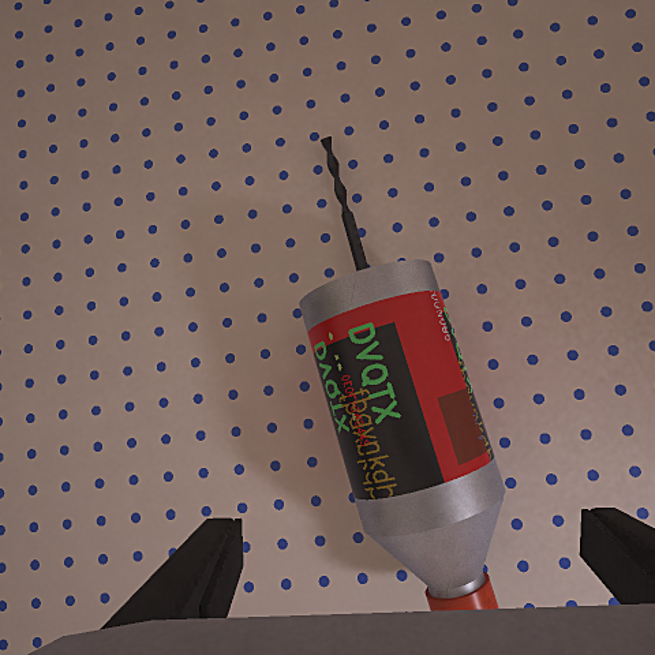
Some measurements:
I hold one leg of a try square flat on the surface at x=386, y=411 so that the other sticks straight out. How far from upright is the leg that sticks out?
10 degrees
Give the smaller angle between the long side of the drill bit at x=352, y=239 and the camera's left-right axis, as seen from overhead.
75 degrees
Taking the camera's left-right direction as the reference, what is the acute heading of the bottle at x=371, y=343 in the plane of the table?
74 degrees
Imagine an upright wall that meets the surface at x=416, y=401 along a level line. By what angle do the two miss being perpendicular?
13 degrees
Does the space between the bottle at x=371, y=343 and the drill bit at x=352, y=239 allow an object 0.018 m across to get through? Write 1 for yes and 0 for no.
0
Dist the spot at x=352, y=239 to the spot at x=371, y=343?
0.089 m
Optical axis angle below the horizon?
78 degrees
